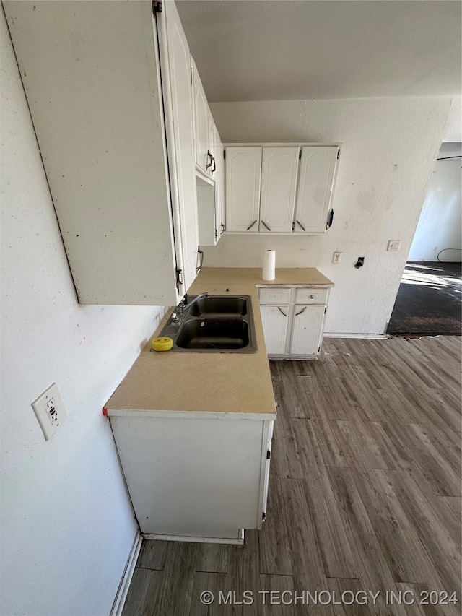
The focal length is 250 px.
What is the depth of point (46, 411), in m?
0.657
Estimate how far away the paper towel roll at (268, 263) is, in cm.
240.2
